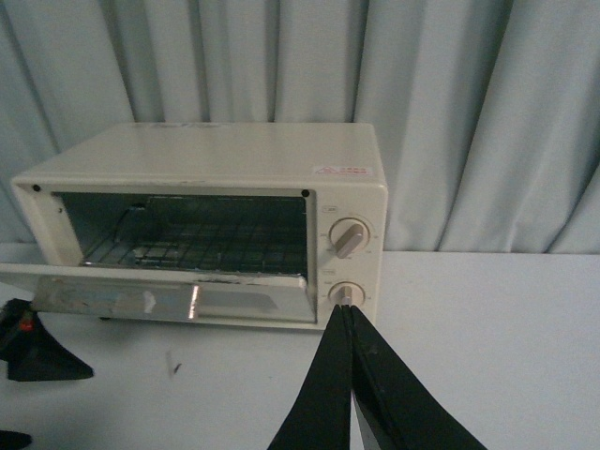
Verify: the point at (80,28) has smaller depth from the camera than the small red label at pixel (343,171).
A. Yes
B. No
B
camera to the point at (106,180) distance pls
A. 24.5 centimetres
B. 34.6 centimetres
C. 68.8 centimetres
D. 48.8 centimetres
B
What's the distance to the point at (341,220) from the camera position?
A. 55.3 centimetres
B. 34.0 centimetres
B
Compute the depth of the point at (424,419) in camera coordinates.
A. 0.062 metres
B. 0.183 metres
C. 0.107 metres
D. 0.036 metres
A
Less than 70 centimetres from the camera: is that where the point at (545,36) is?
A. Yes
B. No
A
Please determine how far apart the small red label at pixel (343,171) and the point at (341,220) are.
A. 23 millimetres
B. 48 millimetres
B
